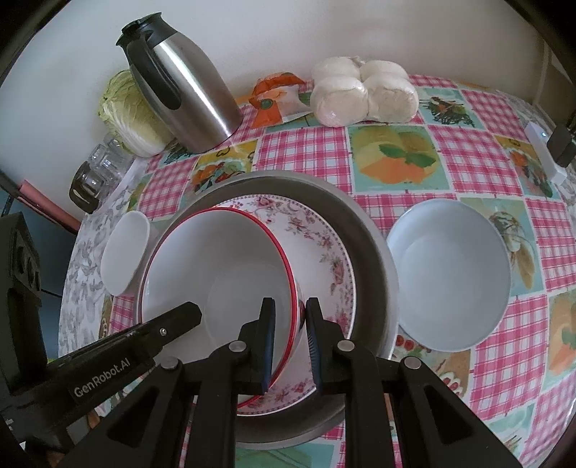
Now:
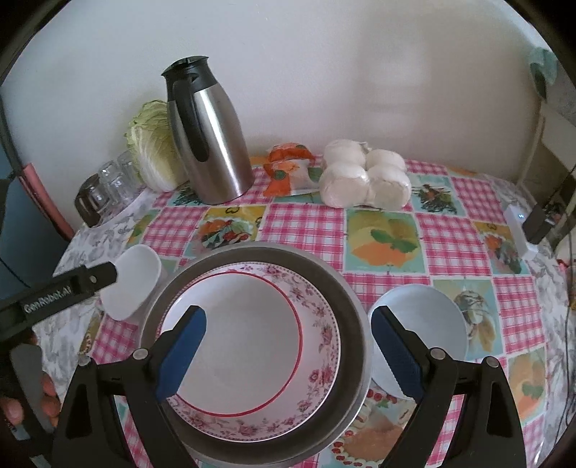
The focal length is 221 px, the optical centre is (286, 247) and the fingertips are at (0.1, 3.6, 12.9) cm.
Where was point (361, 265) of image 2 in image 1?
[374, 184]
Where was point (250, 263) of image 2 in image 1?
[238, 198]
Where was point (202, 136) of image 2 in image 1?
[170, 85]
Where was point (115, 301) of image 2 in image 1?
[113, 276]
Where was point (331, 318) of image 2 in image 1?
[339, 248]
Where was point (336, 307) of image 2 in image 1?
[345, 234]
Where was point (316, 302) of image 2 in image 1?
[320, 230]
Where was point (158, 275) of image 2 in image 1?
[147, 237]
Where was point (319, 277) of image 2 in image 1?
[321, 201]
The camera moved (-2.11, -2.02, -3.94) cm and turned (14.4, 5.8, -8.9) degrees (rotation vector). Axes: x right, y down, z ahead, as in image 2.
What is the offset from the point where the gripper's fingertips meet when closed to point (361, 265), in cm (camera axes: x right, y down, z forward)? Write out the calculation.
In image 1: (374, 184)
Lens distortion: too large to triangulate
Depth by eye ≈ 28.1 cm
Right of the camera ≈ 9.9 cm
Down from the camera ≈ 2.3 cm
From the fingertips = (right, down, depth) - fingertips = (9.9, 2.3, 28.1) - (0.1, 3.6, 12.9) = (9.8, -1.3, 15.2) cm
Between the fingers? no
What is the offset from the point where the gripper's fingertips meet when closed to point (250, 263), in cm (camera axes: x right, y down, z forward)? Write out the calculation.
In image 1: (238, 198)
Lens distortion: small
Corrected for the turn = (238, 198) rotated by (-14.4, -5.8, 8.9) degrees = (220, 245)
Parallax in x = 220 - 250 = -30 px
Pixels from centre = 220 - 286 = -66 px
Depth = (focal length * move right - pixels from centre * move ahead) / parallax = (221 * (-2.11) - (-66) * (-3.94)) / (-30) = (-466.31 - 260.04) / (-30) = -726.35 / (-30) = 24.2 cm
Right of the camera = (x - centre x) * depth / focal length = (250 - 286) * 24.2 / 221 = -3.9 cm
Down from the camera = (y - centre y) * depth / focal length = (263 - 247) * 24.2 / 221 = 1.8 cm
From the fingertips = (right, down, depth) - fingertips = (-3.9, 1.8, 24.2) - (0.1, 3.6, 12.9) = (-4.0, -1.8, 11.3) cm
Between the fingers? no
